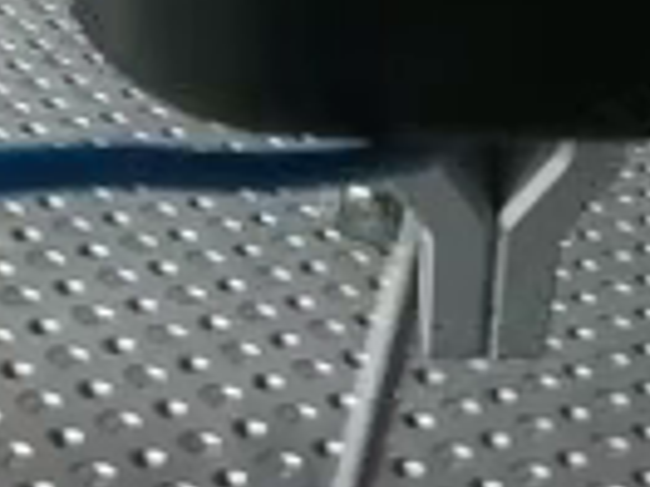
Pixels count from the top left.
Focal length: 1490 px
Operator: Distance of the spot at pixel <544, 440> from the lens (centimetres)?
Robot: 38.4 centimetres
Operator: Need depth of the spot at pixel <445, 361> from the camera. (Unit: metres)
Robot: 0.405 metres
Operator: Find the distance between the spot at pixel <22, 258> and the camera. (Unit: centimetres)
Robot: 41.4 centimetres
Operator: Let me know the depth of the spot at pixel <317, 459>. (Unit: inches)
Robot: 14.2 inches
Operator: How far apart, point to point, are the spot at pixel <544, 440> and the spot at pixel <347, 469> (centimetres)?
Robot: 12.1 centimetres
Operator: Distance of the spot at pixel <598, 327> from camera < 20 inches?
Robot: yes
